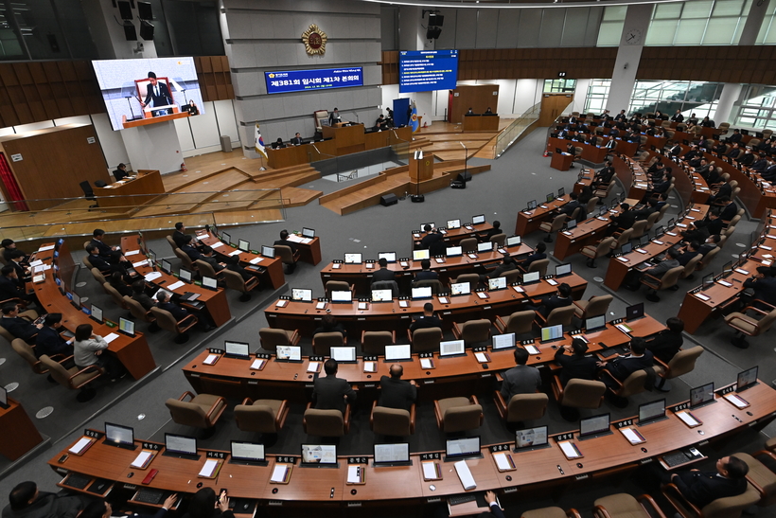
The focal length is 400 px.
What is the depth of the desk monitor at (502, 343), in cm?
609.0
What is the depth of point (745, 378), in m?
5.145
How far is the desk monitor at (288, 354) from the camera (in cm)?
596.1
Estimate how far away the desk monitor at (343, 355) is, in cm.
591.4
